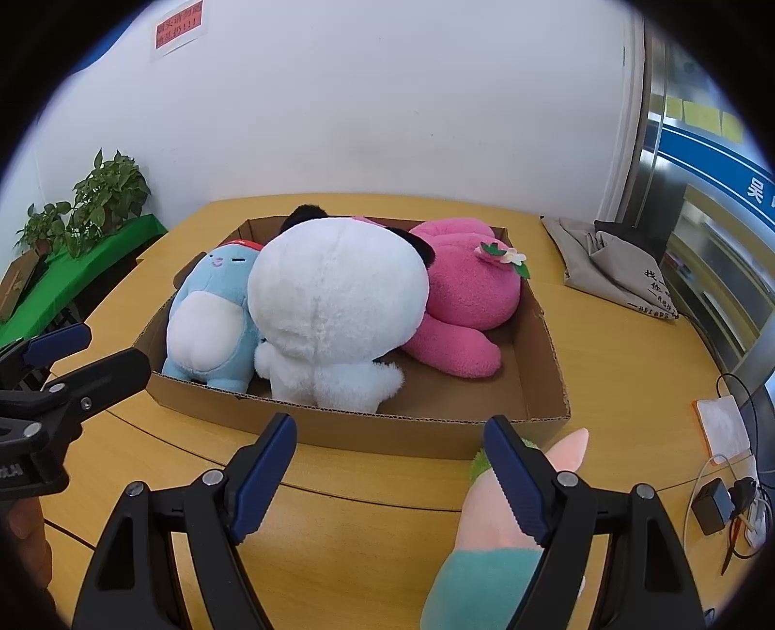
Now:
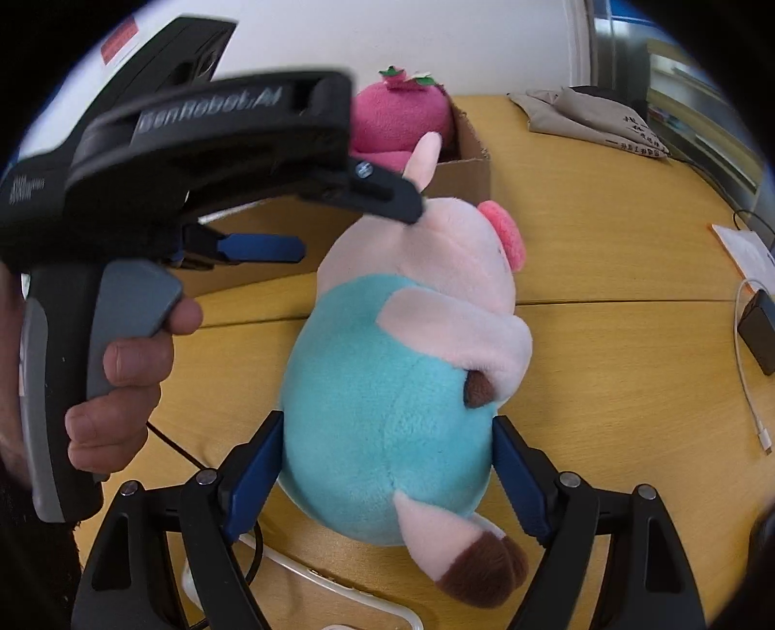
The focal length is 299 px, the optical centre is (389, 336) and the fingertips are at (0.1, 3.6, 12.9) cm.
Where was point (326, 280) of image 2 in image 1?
[466, 539]
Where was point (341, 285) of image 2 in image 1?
[484, 552]
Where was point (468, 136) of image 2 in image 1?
[543, 347]
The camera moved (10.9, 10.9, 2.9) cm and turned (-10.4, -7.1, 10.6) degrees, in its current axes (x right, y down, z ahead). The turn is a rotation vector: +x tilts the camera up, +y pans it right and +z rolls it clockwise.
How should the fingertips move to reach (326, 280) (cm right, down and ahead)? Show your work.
Match in image 1: (466, 539)
Lens distortion: too large to triangulate
Depth ≈ 12.5 cm
Right of the camera = (x - centre x) × depth / focal length = (326 - 389) × 12.5 / 299 = -2.6 cm
Down from the camera = (y - centre y) × depth / focal length = (280 - 336) × 12.5 / 299 = -2.3 cm
From the fingertips = (right, down, depth) - fingertips = (-2.6, -2.3, 12.5) - (0.1, 3.6, 12.9) = (-2.7, -5.9, -0.4) cm
Between the fingers? no
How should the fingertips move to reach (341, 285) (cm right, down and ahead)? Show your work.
Match in image 1: (484, 552)
Lens distortion: too large to triangulate
Depth ≈ 11.6 cm
Right of the camera = (x - centre x) × depth / focal length = (341 - 389) × 11.6 / 299 = -1.9 cm
Down from the camera = (y - centre y) × depth / focal length = (285 - 336) × 11.6 / 299 = -2.0 cm
From the fingertips = (right, down, depth) - fingertips = (-1.9, -2.0, 11.6) - (0.1, 3.6, 12.9) = (-2.0, -5.6, -1.3) cm
Between the fingers? no
